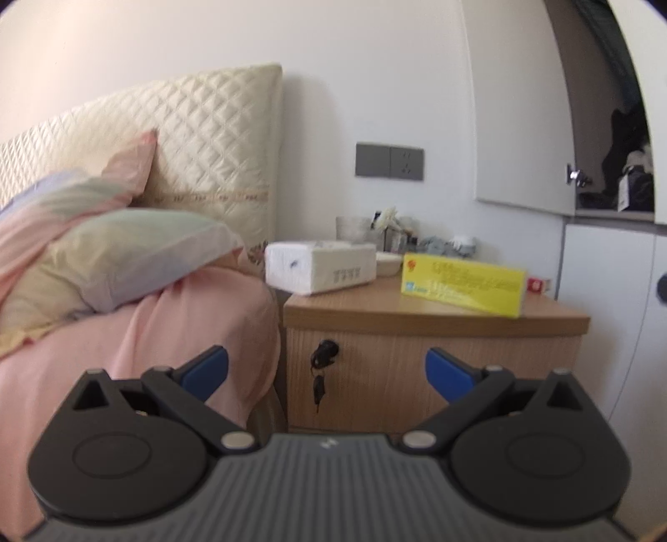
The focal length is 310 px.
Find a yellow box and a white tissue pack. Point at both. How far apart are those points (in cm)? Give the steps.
Yellow box: at (462, 284), depth ≈ 34.1 cm
White tissue pack: at (321, 269), depth ≈ 36.1 cm
Difference across the image ≈ 16.7 cm
Depth difference = 36.1 − 34.1 = 2.0 cm
Total distance = √(difference across the image² + depth difference²) = √(16.7² + 2.0²) = 16.8 cm
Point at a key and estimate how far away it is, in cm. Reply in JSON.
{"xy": [323, 359], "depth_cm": 31.5}
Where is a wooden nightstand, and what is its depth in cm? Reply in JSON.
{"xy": [433, 313], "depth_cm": 31.4}
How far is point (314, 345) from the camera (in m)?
0.34
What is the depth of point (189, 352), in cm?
28.6
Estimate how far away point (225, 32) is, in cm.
64.3
